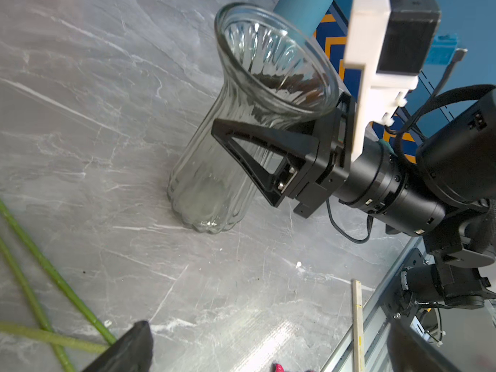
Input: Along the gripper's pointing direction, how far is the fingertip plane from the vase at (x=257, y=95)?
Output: 0.125 m more.
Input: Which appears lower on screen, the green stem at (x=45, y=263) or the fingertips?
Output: The fingertips are lower in the image.
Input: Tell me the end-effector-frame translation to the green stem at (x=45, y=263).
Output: Move the gripper 0.208 m to the left, 0.067 m down and 0.117 m forward.
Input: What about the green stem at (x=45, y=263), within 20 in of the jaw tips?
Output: Yes
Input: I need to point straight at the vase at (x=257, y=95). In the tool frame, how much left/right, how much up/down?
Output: To center the vase at (x=257, y=95) on the tool axis, the gripper moves 0.008 m to the left and 0.070 m up.
